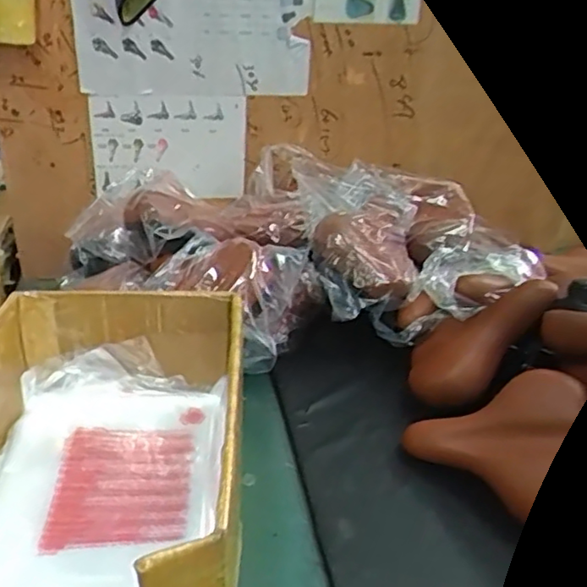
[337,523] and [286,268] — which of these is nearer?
[337,523]

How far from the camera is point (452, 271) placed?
40.87 inches

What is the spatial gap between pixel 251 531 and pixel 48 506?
0.790 ft

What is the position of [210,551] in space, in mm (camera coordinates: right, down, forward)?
(-65, 200, 483)

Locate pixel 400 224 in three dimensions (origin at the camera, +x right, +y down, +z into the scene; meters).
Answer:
(0.184, -0.119, 1.070)

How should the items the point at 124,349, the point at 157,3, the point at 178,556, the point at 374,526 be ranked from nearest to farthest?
the point at 178,556 < the point at 374,526 < the point at 124,349 < the point at 157,3

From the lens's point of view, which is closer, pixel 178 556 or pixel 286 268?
pixel 178 556

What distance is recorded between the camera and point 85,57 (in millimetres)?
1051

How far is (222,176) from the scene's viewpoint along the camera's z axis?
120.0cm

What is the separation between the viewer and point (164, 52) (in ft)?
3.42

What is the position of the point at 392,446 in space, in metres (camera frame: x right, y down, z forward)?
(0.140, 0.215, 0.872)

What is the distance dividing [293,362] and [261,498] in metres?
0.25

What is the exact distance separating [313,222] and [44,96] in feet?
1.67

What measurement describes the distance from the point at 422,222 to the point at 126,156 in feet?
1.81

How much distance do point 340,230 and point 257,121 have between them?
327 mm

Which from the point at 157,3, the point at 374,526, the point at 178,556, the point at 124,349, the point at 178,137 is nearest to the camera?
the point at 178,556

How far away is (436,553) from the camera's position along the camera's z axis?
72.7cm

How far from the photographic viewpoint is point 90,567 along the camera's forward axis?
666mm

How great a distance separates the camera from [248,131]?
119.2 cm

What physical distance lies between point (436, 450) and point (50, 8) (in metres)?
0.90

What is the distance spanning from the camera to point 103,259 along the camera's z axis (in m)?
1.08

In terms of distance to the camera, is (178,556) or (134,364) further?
(134,364)

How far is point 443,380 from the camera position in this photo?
91.6 cm
